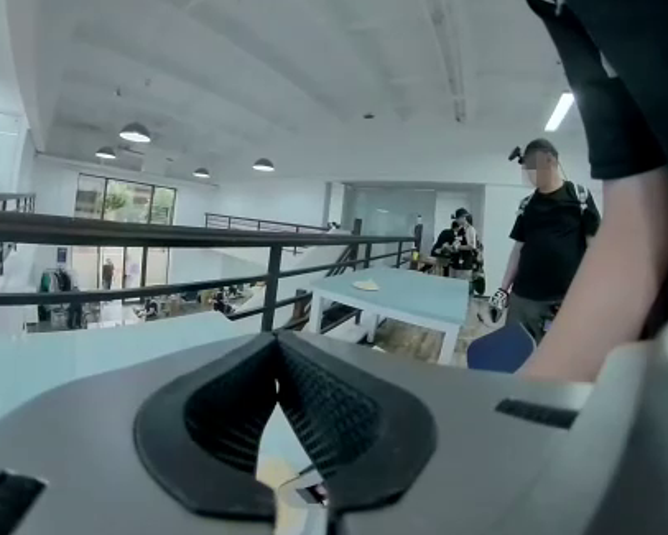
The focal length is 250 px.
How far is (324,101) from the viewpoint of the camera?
13.815ft

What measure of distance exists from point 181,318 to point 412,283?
4.667ft

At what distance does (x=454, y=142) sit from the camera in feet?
15.222

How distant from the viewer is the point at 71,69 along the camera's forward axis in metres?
1.750

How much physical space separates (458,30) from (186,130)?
590.4cm

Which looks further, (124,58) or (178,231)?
(124,58)

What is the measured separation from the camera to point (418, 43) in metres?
2.543

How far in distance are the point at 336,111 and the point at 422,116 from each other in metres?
1.871

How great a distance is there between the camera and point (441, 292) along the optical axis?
155.2cm

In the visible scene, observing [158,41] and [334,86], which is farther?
[334,86]

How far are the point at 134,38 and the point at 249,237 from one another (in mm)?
3780

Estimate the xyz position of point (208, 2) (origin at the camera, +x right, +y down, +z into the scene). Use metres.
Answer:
(-1.303, -3.050, 1.587)

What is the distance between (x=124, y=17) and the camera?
4.396ft

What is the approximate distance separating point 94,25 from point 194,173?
4.117 m

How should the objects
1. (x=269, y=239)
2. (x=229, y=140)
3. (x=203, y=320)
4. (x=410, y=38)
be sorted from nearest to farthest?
(x=203, y=320) → (x=269, y=239) → (x=410, y=38) → (x=229, y=140)

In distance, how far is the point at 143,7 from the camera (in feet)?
4.365

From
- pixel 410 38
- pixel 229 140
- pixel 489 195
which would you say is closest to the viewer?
pixel 410 38

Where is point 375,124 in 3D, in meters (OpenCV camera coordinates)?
(1.061, -3.141, 5.023)

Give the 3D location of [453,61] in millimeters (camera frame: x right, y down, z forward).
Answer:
(1792, -2644, 2607)

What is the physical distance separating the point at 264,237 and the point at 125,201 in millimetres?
5739

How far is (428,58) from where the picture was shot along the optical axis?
9.290 ft

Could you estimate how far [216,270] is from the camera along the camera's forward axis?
249.62 inches

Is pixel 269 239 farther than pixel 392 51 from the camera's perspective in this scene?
No
